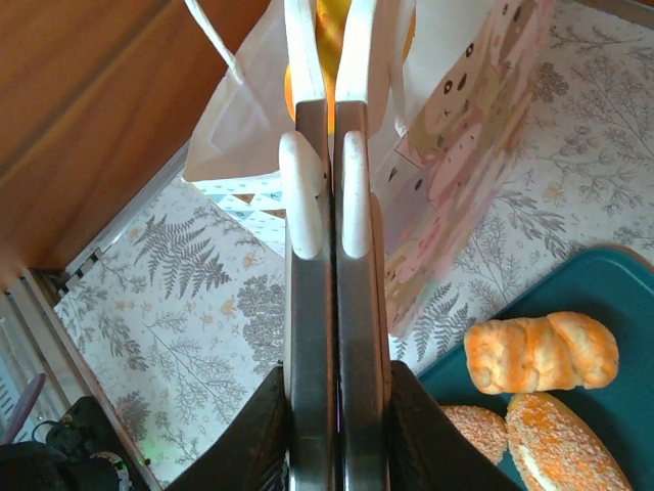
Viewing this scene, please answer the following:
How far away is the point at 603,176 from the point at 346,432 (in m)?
0.42

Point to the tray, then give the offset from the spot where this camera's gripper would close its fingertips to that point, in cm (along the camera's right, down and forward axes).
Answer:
[588, 292], offset (22.9, 0.6, 25.5)

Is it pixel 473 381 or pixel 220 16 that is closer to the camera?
pixel 473 381

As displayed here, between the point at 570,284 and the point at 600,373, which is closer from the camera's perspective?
the point at 600,373

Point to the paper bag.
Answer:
(450, 133)

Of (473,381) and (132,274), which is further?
(132,274)

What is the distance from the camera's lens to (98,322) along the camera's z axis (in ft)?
1.64

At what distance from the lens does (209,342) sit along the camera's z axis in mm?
448

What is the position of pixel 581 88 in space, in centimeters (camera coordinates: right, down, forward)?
(26.5, -16.8, 41.2)

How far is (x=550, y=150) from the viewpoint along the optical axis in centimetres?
40.2

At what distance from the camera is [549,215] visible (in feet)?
1.26

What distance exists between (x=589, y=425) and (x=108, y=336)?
0.52 meters

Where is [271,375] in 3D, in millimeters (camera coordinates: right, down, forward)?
(-12, 26, 82)

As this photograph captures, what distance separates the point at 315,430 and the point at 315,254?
3.4 cm

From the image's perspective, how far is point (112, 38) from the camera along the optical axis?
44.0cm

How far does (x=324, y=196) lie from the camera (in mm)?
88

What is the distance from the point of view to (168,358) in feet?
1.50

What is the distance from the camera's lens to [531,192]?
39.5 centimetres

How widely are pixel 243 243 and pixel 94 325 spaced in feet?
0.73
